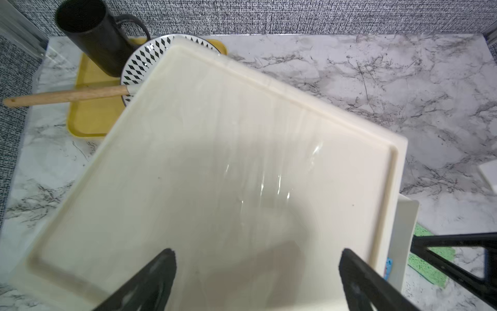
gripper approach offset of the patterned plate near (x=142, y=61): 32.7 cm
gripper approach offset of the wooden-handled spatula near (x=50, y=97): 23.2 cm
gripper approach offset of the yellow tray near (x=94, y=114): 27.6 cm
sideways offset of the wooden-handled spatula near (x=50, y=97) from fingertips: 33.1 cm left
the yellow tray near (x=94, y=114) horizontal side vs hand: Left
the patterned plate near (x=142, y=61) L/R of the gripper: Left
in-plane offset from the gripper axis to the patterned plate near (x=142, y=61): 22.1 cm left, 9.4 cm up
